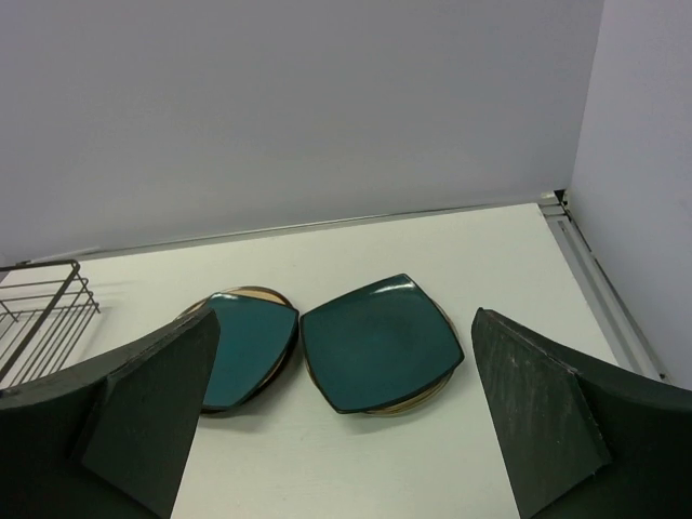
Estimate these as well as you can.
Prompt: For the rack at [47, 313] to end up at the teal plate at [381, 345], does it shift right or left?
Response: Right

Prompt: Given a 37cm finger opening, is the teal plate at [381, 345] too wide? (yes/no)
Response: No

